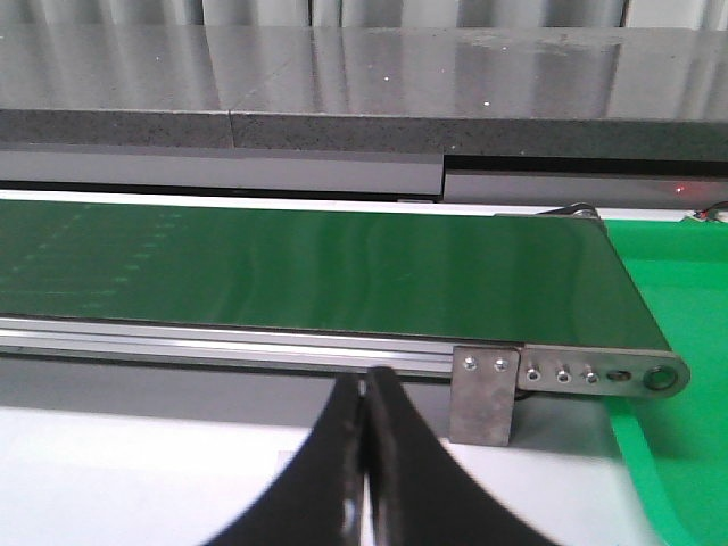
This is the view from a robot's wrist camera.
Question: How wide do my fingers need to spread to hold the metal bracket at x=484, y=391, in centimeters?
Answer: ~3.3 centimeters

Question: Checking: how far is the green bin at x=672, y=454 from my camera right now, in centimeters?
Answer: ~30.4 centimeters

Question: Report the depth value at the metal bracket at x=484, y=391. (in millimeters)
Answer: ~297 millimeters

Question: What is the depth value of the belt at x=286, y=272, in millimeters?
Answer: ~352 millimeters

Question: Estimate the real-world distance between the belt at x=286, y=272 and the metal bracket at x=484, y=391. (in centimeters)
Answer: ~14.1 centimeters

